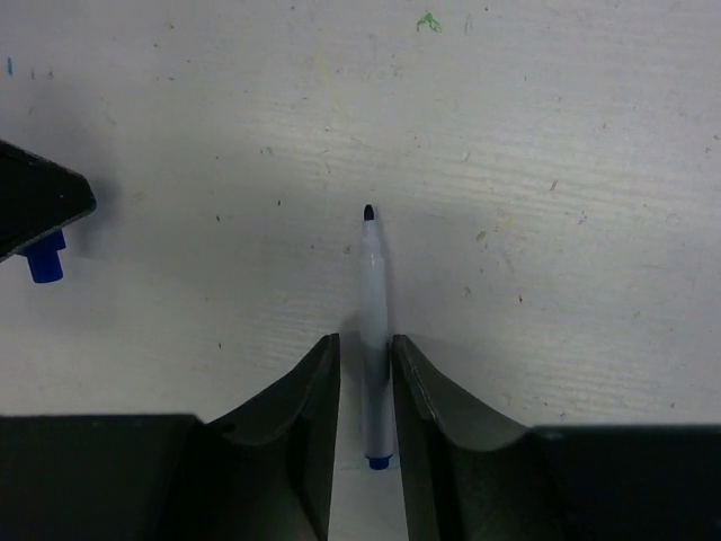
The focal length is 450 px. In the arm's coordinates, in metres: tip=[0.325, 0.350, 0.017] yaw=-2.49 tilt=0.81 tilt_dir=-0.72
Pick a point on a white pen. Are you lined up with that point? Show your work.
White pen: at (376, 393)
Where the gripper would land if it went straight down: (366, 330)
Gap right in the image ≈ 0.004 m
Gap up in the image ≈ -0.022 m
Image right, in the arm's axes = (cos(yaw), sin(yaw)) = (cos(-2.49), sin(-2.49)) = (-0.795, -0.606)
Image up, in the arm's axes = (-sin(yaw), cos(yaw)) = (0.606, -0.795)
Move = gap right · image right + gap up · image up = 0.004 · (-0.795, -0.606) + (-0.022) · (0.606, -0.795) = (-0.017, 0.015) m
Goal = tip + move = (0.325, 0.350) + (-0.017, 0.015) = (0.308, 0.365) m
Length of the move = √((-0.017)² + 0.015²) = 0.023 m
Lined up (within 0.02 m)? 0.023 ≥ 0.02, so no
